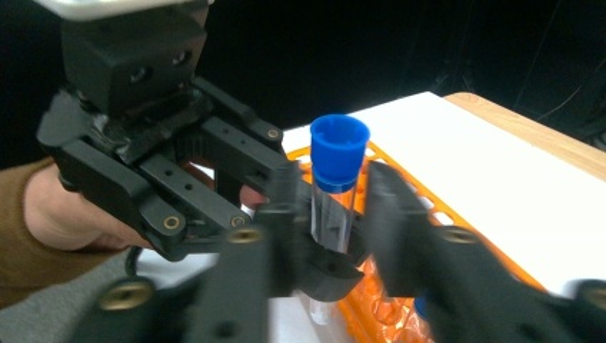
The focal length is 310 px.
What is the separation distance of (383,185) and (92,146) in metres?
0.108

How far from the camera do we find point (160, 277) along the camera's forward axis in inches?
11.32

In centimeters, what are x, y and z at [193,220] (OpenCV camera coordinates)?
(-3.8, 1.7, 10.9)

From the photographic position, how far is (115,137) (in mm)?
118

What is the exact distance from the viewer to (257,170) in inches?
5.77

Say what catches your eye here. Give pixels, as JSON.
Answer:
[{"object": "blue cap", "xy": [340, 146]}]

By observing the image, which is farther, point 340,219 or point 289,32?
point 289,32

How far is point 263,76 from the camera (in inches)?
41.29

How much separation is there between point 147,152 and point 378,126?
399 mm

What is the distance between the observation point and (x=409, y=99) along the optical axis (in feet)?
1.758

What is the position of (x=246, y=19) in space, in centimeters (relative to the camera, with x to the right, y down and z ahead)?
(-16.3, -45.4, 91.7)

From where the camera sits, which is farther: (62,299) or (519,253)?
(62,299)

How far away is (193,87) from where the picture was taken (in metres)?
0.152

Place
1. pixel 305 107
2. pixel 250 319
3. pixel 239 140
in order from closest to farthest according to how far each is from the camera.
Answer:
pixel 250 319 → pixel 239 140 → pixel 305 107

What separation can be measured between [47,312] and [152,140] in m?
1.290

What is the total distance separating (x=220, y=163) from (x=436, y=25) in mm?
1466

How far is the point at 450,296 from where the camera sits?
0.055m

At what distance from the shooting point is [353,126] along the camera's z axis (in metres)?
0.078
